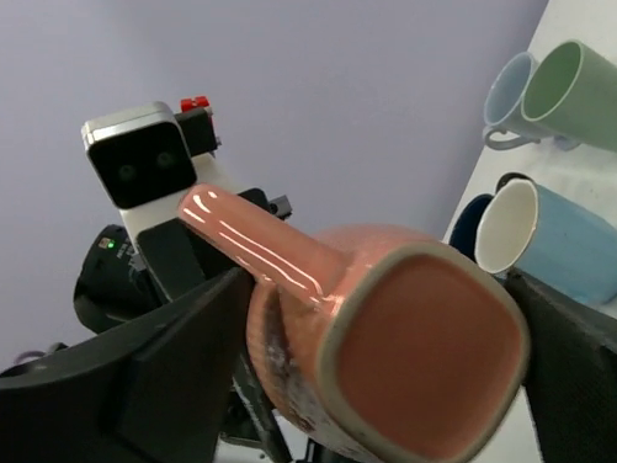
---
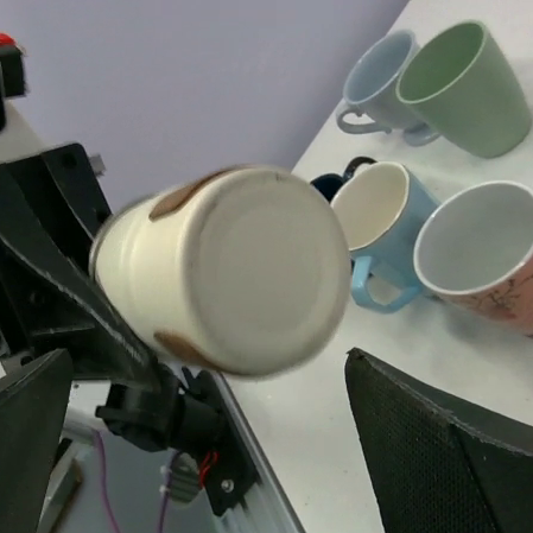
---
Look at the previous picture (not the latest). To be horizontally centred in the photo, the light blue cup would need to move left.
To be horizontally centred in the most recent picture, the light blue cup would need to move left.
